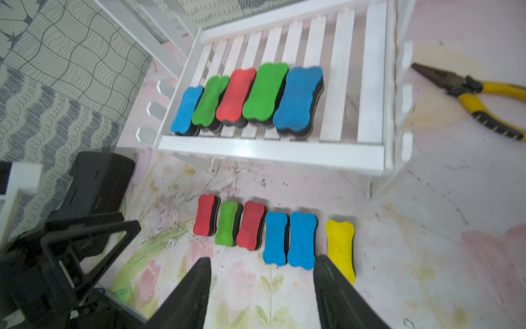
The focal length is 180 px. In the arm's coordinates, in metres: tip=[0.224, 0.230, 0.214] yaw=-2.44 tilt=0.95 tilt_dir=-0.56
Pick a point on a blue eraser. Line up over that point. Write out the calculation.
Blue eraser: pixel (304, 222)
Where the gripper would land: (316, 256)
Offset right in the picture ≈ -0.010 m
Offset up in the picture ≈ 0.042 m
Picture right, in the arm's axes = (cos(yaw), sin(yaw)) = (cos(-2.44), sin(-2.44)) = (-0.764, -0.645)
Picture up, in the arm's axes = (-sin(yaw), cos(yaw)) = (0.645, -0.764)
Move = offset right × picture right + offset up × picture up = -0.010 × (-0.764, -0.645) + 0.042 × (0.645, -0.764) = (0.035, -0.026) m
Target = tip + move = (0.224, 0.230) + (0.035, -0.026) = (0.259, 0.204) m
Distance to move = √(0.035² + (-0.026)²) = 0.044 m
Lined up before moving (within 0.02 m)? 0.044 ≥ 0.02, so no
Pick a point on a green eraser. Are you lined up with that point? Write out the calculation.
Green eraser: pixel (231, 209)
Where the gripper would land: (316, 256)
Offset right in the picture ≈ -0.136 m
Offset up in the picture ≈ 0.068 m
Picture right, in the arm's axes = (cos(yaw), sin(yaw)) = (cos(-2.44), sin(-2.44)) = (-0.764, -0.645)
Picture up, in the arm's axes = (-sin(yaw), cos(yaw)) = (0.645, -0.764)
Move = offset right × picture right + offset up × picture up = -0.136 × (-0.764, -0.645) + 0.068 × (0.645, -0.764) = (0.148, 0.036) m
Target = tip + move = (0.224, 0.230) + (0.148, 0.036) = (0.372, 0.266) m
Distance to move = √(0.148² + 0.036²) = 0.152 m
Lined up (within 0.02 m)? 0.152 ≥ 0.02, so no
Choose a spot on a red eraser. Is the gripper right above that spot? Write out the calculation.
Red eraser: pixel (251, 230)
Where the gripper would land: (316, 256)
Offset right in the picture ≈ -0.097 m
Offset up in the picture ≈ 0.034 m
Picture right, in the arm's axes = (cos(yaw), sin(yaw)) = (cos(-2.44), sin(-2.44)) = (-0.764, -0.645)
Picture up, in the arm's axes = (-sin(yaw), cos(yaw)) = (0.645, -0.764)
Move = offset right × picture right + offset up × picture up = -0.097 × (-0.764, -0.645) + 0.034 × (0.645, -0.764) = (0.096, 0.037) m
Target = tip + move = (0.224, 0.230) + (0.096, 0.037) = (0.320, 0.267) m
Distance to move = √(0.096² + 0.037²) = 0.103 m
Lined up (within 0.02 m)? 0.103 ≥ 0.02, so no
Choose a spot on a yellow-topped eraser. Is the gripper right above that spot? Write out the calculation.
Yellow-topped eraser: pixel (340, 231)
Where the gripper would land: (316, 256)
Offset right in the picture ≈ 0.037 m
Offset up in the picture ≈ 0.030 m
Picture right, in the arm's axes = (cos(yaw), sin(yaw)) = (cos(-2.44), sin(-2.44)) = (-0.764, -0.645)
Picture up, in the arm's axes = (-sin(yaw), cos(yaw)) = (0.645, -0.764)
Move = offset right × picture right + offset up × picture up = 0.037 × (-0.764, -0.645) + 0.030 × (0.645, -0.764) = (-0.009, -0.047) m
Target = tip + move = (0.224, 0.230) + (-0.009, -0.047) = (0.215, 0.183) m
Distance to move = √((-0.009)² + (-0.047)²) = 0.048 m
Lined up (within 0.02 m)? 0.048 ≥ 0.02, so no
